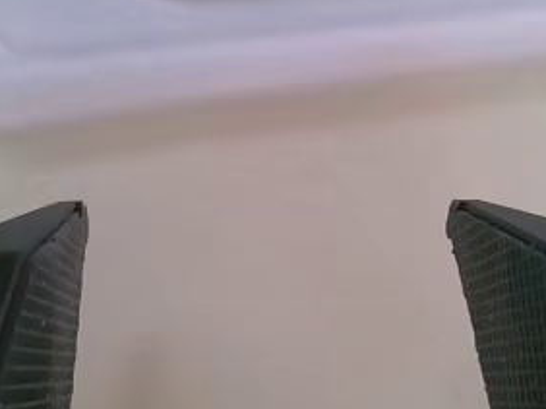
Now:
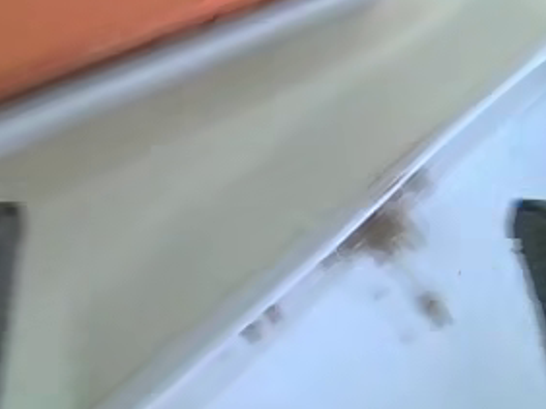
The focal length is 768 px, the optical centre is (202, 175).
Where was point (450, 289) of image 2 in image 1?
out of view
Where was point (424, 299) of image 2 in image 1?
out of view
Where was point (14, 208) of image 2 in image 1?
on the gripper
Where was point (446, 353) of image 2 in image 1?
out of view
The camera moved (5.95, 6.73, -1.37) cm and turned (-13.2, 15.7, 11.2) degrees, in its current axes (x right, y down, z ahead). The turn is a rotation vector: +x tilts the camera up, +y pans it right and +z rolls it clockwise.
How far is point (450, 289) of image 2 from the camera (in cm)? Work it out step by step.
Match in image 1: out of view, so can't triangulate
Estimated depth ≈ 19.6 cm
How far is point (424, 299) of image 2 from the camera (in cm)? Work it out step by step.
Match in image 1: out of view, so can't triangulate
Estimated depth ≈ 19.2 cm
